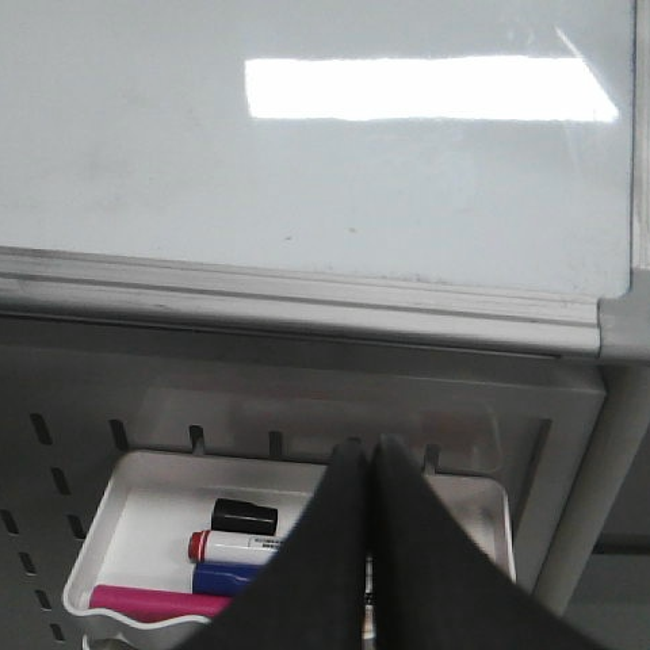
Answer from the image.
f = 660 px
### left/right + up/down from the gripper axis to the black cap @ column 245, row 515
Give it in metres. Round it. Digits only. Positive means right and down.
[-0.06, +0.14]

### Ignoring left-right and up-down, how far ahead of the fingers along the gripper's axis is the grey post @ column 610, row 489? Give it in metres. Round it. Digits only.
0.17

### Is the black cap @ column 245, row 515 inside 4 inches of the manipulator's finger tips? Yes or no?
no

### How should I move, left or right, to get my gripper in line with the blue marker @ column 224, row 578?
left

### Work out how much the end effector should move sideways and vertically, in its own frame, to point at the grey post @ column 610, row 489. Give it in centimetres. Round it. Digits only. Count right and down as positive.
[+12, +12]

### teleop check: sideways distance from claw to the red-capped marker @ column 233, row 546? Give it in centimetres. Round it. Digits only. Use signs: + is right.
-6

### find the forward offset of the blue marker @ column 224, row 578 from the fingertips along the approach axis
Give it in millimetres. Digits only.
148

